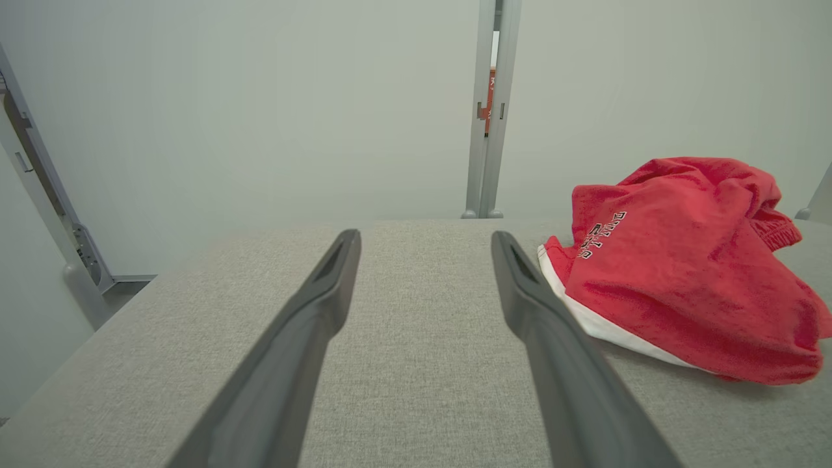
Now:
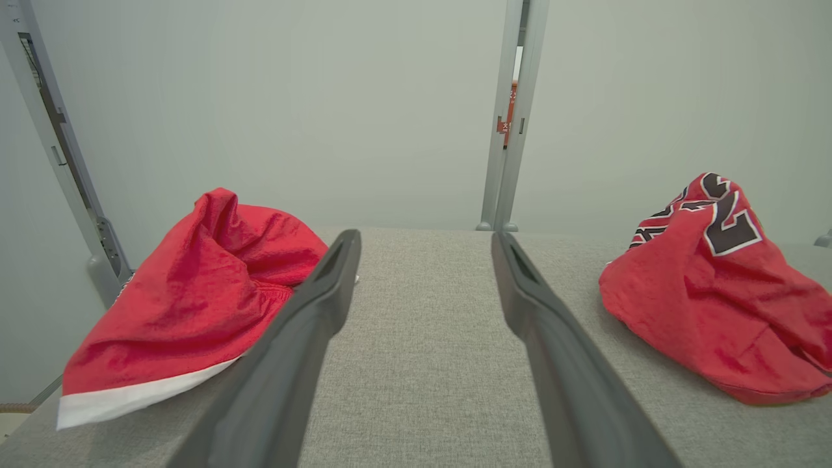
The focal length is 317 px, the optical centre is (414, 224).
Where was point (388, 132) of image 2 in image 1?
[367, 124]
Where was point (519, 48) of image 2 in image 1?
[495, 33]
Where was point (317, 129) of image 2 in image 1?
[294, 123]
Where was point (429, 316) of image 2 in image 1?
[407, 307]
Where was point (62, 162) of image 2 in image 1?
[28, 169]
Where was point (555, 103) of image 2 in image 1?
[534, 88]
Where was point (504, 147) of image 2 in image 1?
[485, 135]
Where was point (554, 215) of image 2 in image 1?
[538, 201]
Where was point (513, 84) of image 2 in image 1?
[492, 70]
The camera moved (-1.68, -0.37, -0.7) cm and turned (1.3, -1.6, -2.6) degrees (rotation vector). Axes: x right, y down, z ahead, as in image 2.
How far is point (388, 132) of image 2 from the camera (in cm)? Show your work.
Match in image 1: (367, 124)
Lens distortion: small
Corrected for the turn = (367, 124) rotated by (-1.3, 1.6, 2.6) degrees = (381, 130)
Disparity in x = 381 - 388 = -7 px, too small to triangulate
Depth by eye ≈ 71.2 cm
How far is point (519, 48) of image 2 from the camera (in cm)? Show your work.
Match in image 1: (495, 33)
Lens distortion: small
Corrected for the turn = (495, 33) rotated by (-1.3, 1.6, 2.6) degrees = (512, 45)
Disparity in x = 512 - 519 = -7 px, too small to triangulate
Depth by eye ≈ 65.1 cm
